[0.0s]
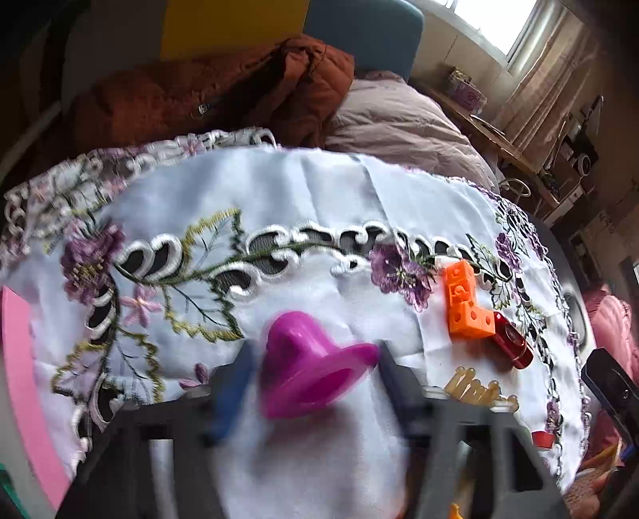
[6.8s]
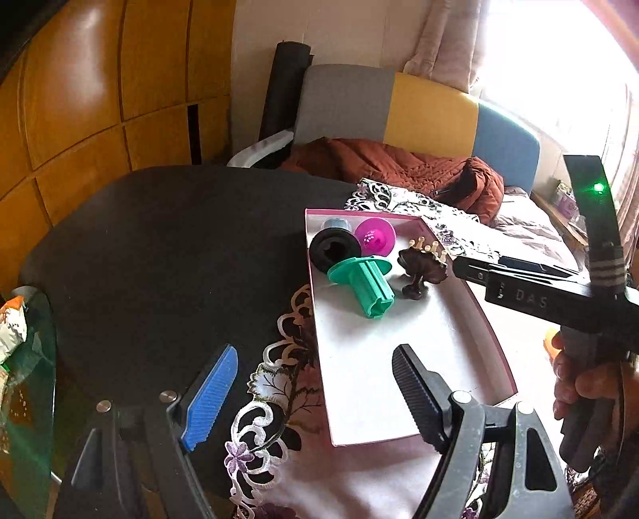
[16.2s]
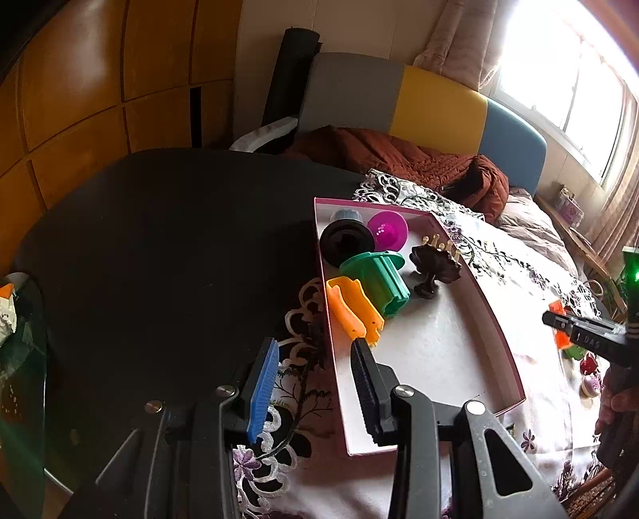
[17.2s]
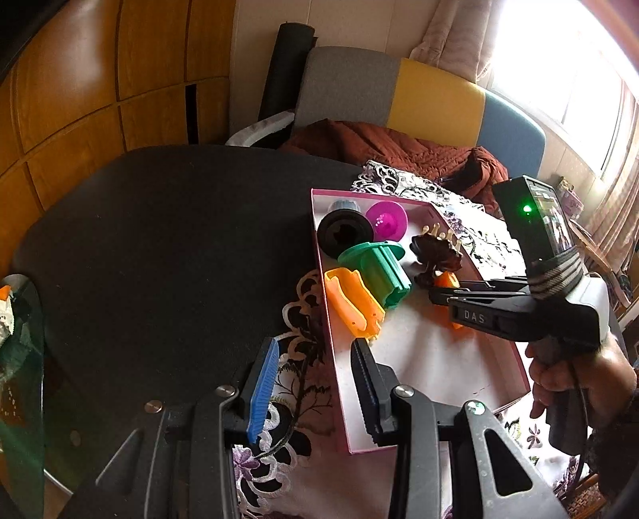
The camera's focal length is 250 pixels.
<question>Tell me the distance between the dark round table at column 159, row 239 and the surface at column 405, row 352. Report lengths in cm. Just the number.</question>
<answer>31</answer>
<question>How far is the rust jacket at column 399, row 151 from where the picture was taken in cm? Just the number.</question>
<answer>68</answer>
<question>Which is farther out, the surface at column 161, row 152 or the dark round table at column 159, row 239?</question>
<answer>surface at column 161, row 152</answer>
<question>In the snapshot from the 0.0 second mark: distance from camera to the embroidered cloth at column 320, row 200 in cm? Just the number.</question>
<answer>19</answer>
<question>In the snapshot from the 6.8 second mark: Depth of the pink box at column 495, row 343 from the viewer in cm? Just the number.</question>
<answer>20</answer>
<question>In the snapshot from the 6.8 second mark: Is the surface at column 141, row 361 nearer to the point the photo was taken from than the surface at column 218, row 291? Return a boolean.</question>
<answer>true</answer>
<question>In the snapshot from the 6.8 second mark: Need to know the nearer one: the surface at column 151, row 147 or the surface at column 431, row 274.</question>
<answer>surface at column 431, row 274</answer>
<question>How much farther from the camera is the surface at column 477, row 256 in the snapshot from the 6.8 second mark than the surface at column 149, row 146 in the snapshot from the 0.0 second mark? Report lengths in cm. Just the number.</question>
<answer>19</answer>
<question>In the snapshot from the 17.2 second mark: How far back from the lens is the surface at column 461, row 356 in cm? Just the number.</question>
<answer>20</answer>
